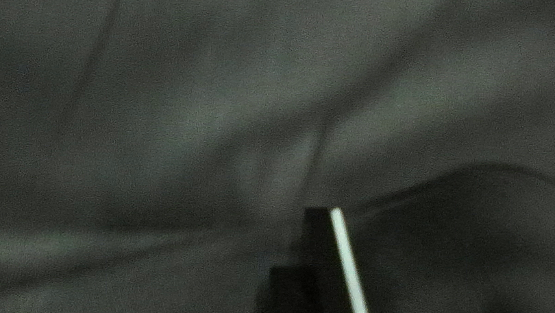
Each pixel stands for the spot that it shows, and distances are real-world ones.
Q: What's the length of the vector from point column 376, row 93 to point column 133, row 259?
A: 7.2 cm
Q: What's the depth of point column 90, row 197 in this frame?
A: 16.6 cm
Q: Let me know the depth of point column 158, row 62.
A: 15.8 cm
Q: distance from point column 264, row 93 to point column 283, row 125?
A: 1.0 cm
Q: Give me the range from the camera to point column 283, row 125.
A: 17.5 cm
